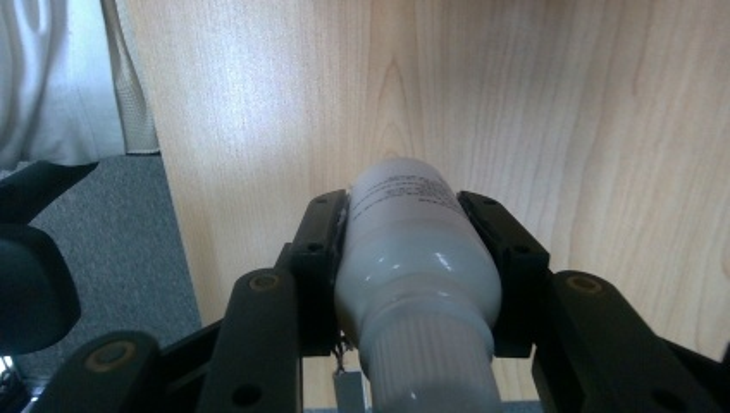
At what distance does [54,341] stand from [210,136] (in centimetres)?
17.8

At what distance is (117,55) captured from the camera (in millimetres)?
216

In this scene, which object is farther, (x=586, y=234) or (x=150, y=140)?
(x=150, y=140)

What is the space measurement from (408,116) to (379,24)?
0.047 meters

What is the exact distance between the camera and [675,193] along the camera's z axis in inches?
8.74

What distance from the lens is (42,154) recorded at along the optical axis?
26.4 centimetres

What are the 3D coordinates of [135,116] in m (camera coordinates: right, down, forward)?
(-0.154, -0.061, 0.250)

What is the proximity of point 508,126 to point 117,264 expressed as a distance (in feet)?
3.238

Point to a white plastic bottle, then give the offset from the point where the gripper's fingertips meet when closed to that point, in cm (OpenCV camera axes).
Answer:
(414, 258), offset (0.0, 0.3, -4.4)

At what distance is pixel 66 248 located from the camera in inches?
34.65

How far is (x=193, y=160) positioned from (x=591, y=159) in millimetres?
223

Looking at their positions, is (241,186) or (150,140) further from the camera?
(150,140)

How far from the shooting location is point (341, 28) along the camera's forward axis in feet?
0.597

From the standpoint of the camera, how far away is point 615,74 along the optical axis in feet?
0.635

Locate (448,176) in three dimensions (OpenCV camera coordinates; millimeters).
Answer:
(48, -17, 213)

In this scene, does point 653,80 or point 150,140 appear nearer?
point 653,80

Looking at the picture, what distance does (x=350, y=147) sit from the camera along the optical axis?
8.08 inches

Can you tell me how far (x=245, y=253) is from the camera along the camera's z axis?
22.9cm
